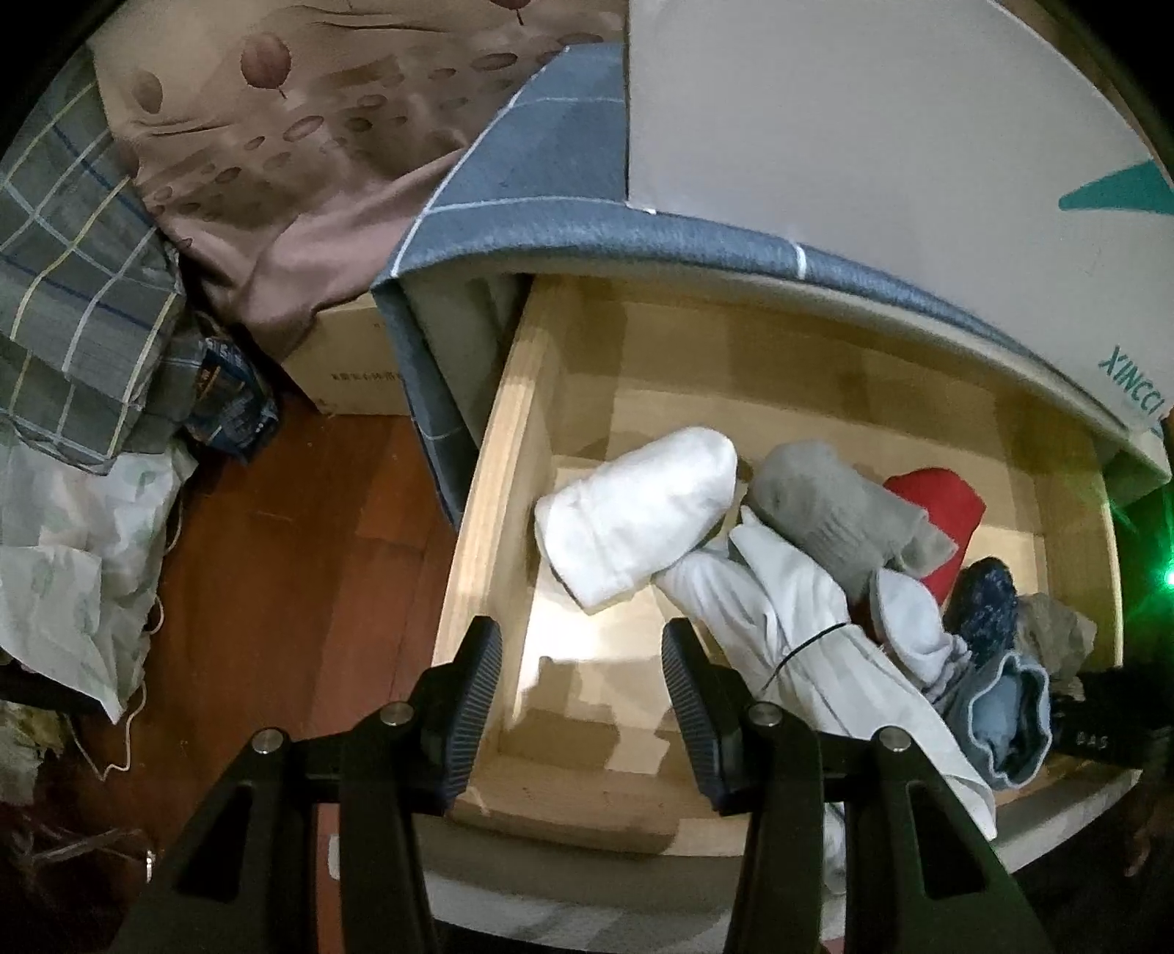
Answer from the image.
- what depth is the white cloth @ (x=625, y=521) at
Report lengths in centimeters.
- Around 18.5 cm.
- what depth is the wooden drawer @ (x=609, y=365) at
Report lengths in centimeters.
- Around 26.5 cm.
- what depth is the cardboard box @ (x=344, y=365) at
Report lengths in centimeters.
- Around 51.9 cm.
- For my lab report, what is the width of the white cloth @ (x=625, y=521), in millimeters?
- Around 51 mm.
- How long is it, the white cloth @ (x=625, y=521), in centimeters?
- Around 8.9 cm.
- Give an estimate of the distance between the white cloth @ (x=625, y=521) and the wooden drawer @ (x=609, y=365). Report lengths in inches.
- Around 4.8 in.
